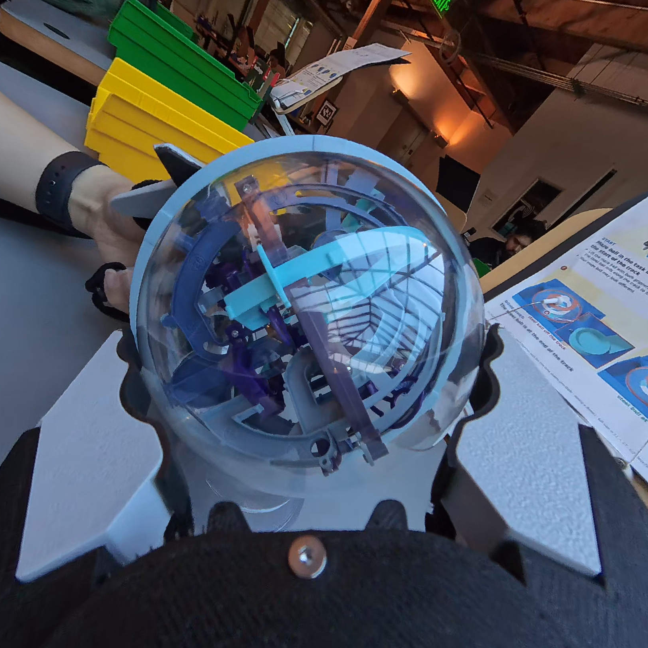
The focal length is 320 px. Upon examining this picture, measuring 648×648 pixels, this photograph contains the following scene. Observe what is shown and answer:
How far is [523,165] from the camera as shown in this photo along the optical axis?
466.7 cm

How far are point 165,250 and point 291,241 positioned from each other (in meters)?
0.047

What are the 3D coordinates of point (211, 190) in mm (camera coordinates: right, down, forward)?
(-42, -49, 119)

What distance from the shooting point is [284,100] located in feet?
3.547

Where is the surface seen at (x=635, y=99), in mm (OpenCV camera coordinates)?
(3281, -2358, 3608)

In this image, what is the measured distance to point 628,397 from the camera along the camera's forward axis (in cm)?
34.4

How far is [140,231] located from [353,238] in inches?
7.48

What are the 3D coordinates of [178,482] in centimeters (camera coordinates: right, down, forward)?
(-3.4, 3.7, 7.2)

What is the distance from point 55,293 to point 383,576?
0.311m

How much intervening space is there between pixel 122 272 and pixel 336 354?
0.188 m

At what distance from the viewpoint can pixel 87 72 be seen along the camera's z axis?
1.773ft

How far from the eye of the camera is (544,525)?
0.191 feet

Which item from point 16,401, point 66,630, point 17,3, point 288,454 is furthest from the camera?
point 17,3

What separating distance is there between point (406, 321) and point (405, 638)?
0.089 m

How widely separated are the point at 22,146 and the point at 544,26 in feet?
19.616

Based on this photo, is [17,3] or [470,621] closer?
[470,621]

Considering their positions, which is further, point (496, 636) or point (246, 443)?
point (246, 443)

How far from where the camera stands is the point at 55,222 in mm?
253

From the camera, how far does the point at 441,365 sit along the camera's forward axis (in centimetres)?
11.8

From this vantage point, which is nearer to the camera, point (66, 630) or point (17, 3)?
point (66, 630)

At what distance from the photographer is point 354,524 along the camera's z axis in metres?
0.259

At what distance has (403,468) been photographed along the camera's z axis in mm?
346

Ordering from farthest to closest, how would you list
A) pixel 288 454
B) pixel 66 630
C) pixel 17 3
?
pixel 17 3 → pixel 288 454 → pixel 66 630
